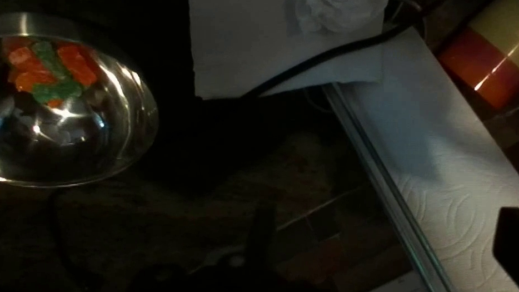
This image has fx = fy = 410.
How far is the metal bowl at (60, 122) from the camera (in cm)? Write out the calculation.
Actual size: about 10.7 cm
Edge pixels: (53, 16), (53, 187)
Size in pixels = 187 - 16 = 171 px
Distance from the camera = focal length * actual size / size in pixels = 410 * 10.7 / 171 = 25.7 cm
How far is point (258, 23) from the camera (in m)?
0.29
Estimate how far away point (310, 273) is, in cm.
52.5
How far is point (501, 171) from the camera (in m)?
0.25
